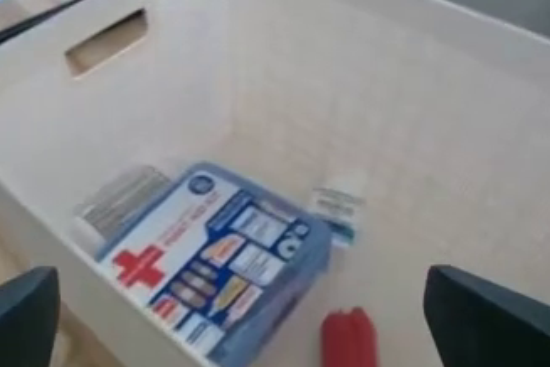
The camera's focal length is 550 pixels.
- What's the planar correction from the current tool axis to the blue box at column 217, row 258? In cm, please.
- left 0.3 centimeters and down 11.9 centimeters
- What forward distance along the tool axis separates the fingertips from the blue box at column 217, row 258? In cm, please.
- 26.3 centimeters
